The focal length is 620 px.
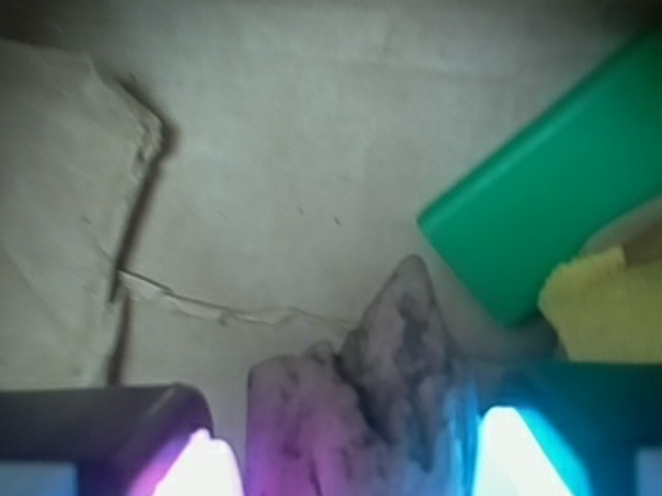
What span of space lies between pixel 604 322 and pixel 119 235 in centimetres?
10.1

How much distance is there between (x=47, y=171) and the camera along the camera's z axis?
0.139m

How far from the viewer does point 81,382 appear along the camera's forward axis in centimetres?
14.2

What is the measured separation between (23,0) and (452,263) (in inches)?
4.40

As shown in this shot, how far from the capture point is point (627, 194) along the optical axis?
119mm

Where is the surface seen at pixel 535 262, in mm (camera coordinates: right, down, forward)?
(41, 3, 124)

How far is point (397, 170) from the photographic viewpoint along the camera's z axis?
13.2cm

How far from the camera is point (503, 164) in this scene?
0.400ft

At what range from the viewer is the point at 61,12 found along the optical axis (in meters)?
0.134

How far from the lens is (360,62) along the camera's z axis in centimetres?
13.0

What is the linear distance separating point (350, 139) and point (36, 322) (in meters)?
0.084

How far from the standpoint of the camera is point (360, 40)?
0.129m

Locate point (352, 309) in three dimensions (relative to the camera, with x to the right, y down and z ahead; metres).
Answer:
(0.005, 0.013, 0.136)

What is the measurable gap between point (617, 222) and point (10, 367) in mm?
138

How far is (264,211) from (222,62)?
3.4cm

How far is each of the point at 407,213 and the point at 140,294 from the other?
6.3 centimetres

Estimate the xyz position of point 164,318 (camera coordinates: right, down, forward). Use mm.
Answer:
(-38, 16, 141)

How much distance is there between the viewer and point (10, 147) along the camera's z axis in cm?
14.0
